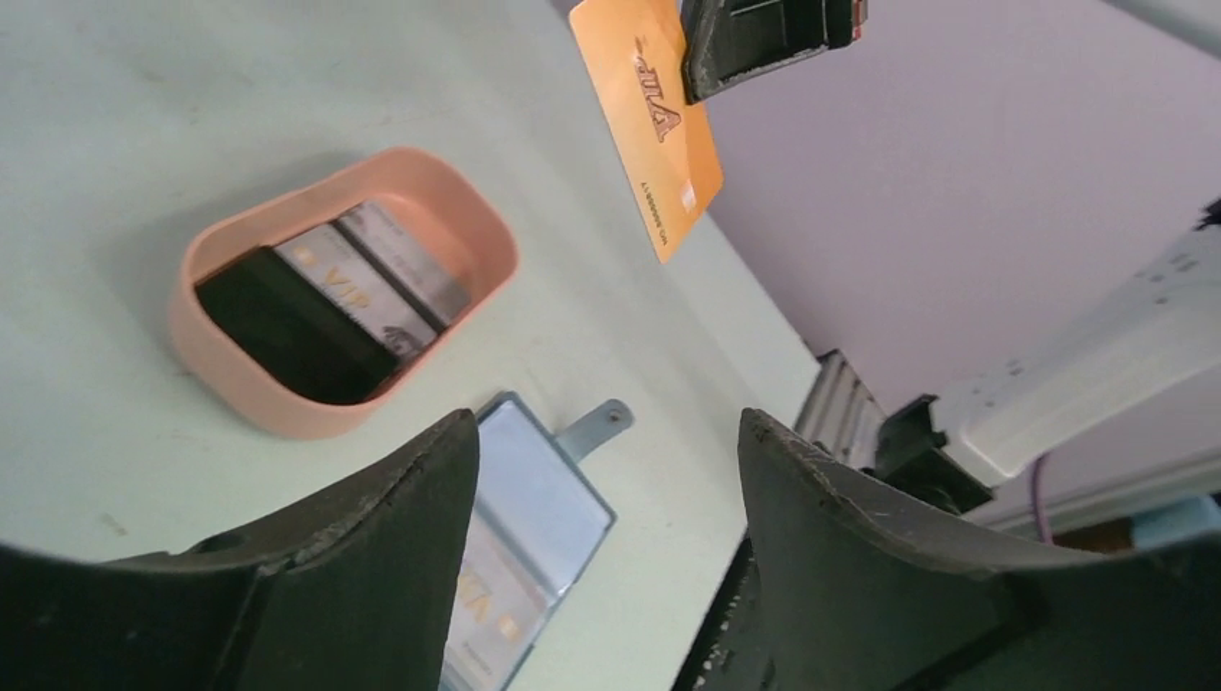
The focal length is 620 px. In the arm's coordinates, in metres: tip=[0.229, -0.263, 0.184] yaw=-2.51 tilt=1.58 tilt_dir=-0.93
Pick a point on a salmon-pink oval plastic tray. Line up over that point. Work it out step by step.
Salmon-pink oval plastic tray: pixel (405, 179)
Where the gripper would land: (324, 605)
Offset right in the picture ~ -0.032 m (measured in the arm's xy plane; from this camera angle, the point appears right of the landing spot)
Offset up in the picture ~ 0.239 m
Picture right, in the arm's axes = (cos(yaw), sin(yaw)) = (cos(-2.51), sin(-2.51)) = (-0.807, -0.590)
Picture up, in the arm's axes = (-sin(yaw), cos(yaw)) = (0.590, -0.807)
Move = offset right * picture right + offset up * picture up = -0.032 * (-0.807, -0.590) + 0.239 * (0.590, -0.807) = (0.167, -0.174) m
Goal = tip + move = (0.229, -0.263) + (0.167, -0.174) = (0.396, -0.437) m
Distance to move = sqrt(0.167**2 + (-0.174)**2) = 0.241 m
Already lined up (within 0.02 m)? 0.241 >= 0.02, so no
